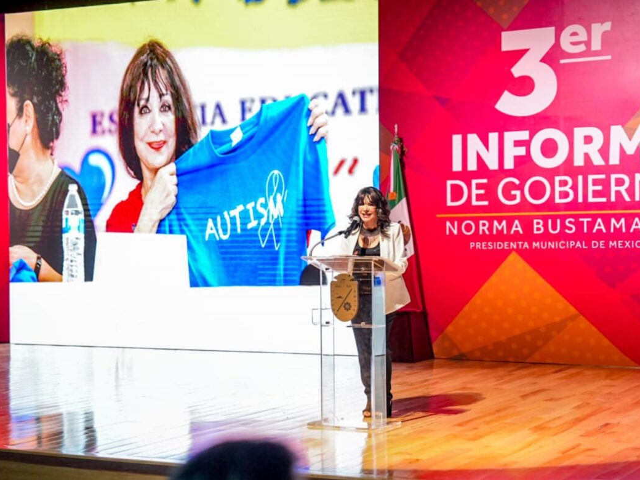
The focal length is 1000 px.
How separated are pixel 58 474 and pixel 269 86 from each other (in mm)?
5292

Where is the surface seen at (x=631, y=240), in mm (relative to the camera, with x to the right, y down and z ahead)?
(2514, 7, 8120)

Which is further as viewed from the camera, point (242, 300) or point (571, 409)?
point (242, 300)

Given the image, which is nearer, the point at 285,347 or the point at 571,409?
the point at 571,409

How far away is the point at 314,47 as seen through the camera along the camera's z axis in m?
9.12

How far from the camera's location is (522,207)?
8497mm

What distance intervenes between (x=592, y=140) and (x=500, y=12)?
135 centimetres

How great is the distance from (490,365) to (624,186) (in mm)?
1834

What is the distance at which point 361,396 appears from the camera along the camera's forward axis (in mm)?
5498

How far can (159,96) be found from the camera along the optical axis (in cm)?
965

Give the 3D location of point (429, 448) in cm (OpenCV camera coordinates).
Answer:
(54, 103, 497)

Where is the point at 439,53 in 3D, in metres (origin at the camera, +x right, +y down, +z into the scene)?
(1.04, -1.63, 8.75)

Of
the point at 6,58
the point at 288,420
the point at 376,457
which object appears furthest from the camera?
the point at 6,58

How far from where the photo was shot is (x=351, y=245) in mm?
5685

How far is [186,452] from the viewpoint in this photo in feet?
15.9

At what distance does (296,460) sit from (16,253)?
30.3 ft

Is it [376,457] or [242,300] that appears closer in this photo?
[376,457]

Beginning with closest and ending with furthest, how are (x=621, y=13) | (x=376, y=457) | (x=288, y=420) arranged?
(x=376, y=457), (x=288, y=420), (x=621, y=13)

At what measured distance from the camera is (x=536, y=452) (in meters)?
4.86

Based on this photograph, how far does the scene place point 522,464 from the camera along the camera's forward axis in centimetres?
459

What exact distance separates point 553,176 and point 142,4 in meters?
4.27

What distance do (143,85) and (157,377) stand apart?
329 centimetres

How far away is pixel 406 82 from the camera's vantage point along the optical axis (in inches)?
350
